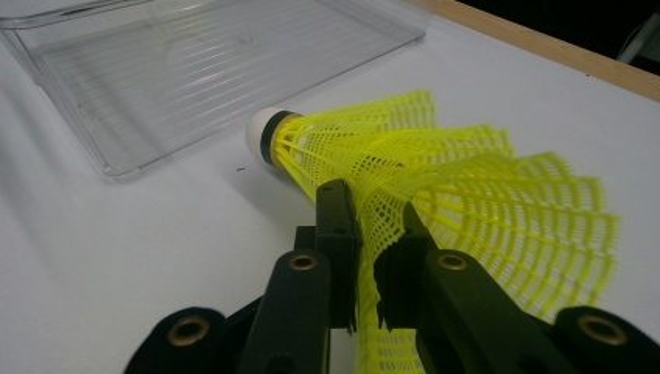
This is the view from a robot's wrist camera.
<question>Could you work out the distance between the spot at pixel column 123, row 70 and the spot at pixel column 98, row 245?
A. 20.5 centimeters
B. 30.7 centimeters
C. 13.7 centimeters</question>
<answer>C</answer>
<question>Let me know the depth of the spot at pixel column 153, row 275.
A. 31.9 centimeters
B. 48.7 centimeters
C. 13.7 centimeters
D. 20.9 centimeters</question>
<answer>C</answer>
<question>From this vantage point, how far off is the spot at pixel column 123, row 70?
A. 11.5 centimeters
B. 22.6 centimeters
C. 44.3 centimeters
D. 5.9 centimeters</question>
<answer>B</answer>
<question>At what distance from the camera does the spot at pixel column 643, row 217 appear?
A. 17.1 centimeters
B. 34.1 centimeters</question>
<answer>A</answer>
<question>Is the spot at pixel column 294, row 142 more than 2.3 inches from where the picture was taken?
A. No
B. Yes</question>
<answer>B</answer>
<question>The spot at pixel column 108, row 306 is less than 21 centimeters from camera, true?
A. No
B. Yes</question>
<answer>B</answer>
